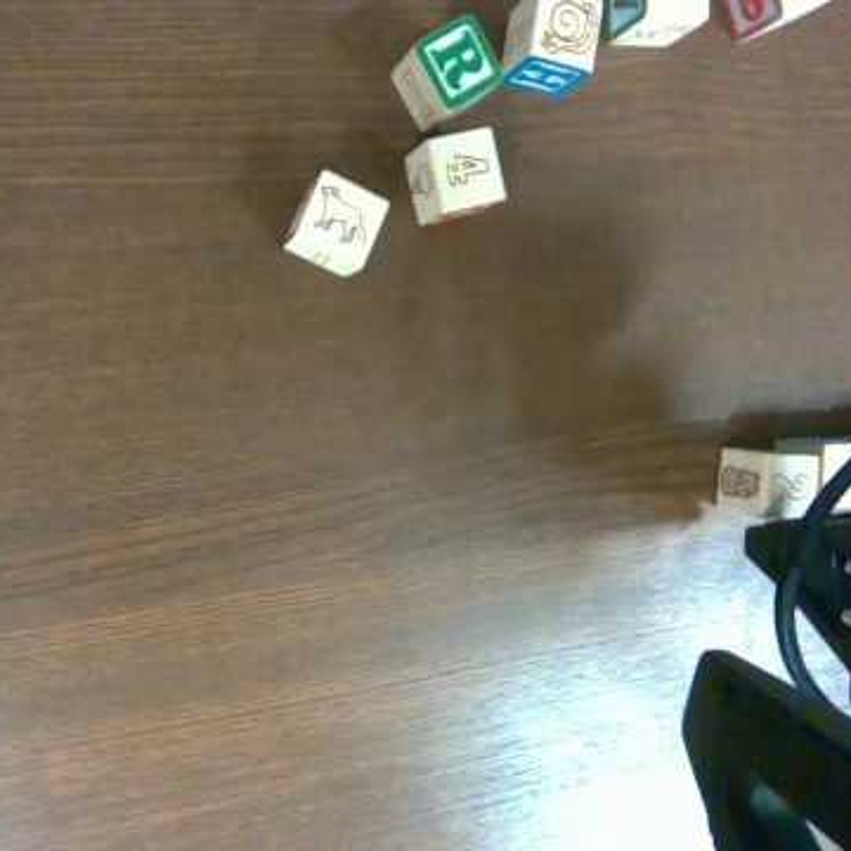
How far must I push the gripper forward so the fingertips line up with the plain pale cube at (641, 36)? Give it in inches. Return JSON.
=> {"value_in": 12.5}
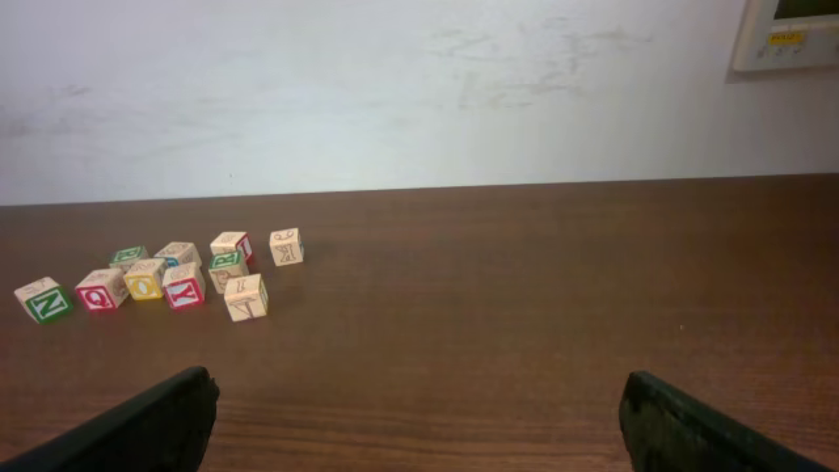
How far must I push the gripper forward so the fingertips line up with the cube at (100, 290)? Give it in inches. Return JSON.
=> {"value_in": 11.0}
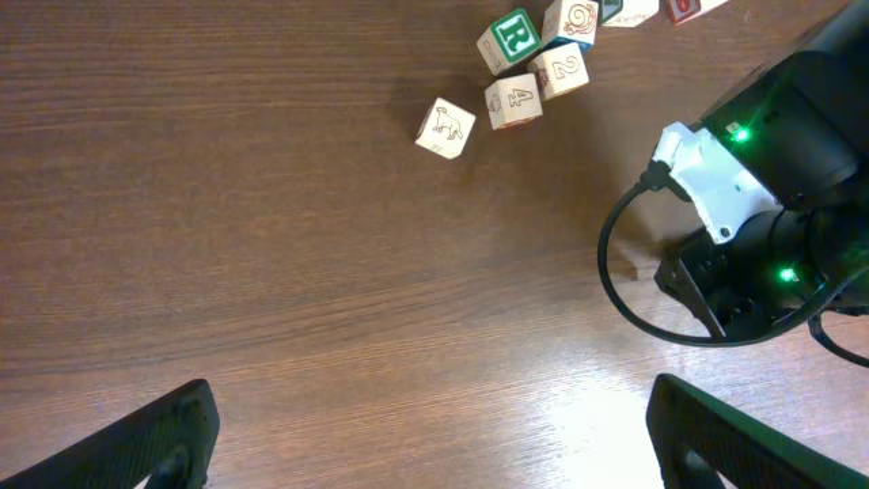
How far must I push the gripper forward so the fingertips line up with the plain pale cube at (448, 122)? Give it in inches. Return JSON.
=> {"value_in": 9.4}
